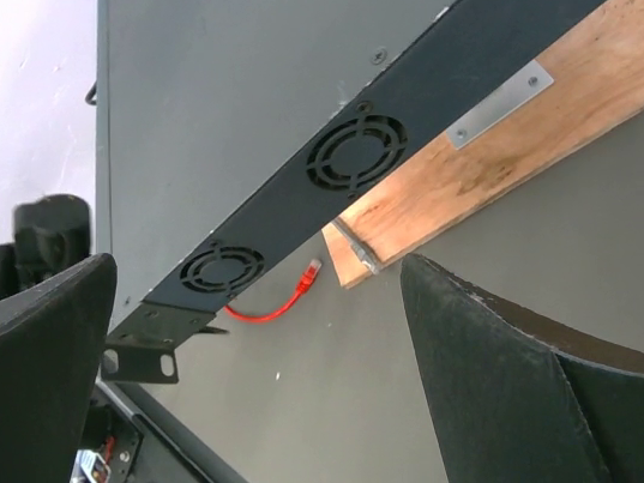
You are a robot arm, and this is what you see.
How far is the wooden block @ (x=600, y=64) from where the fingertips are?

39 centimeters

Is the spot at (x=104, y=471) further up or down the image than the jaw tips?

down

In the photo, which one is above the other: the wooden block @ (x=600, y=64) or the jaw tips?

the wooden block @ (x=600, y=64)

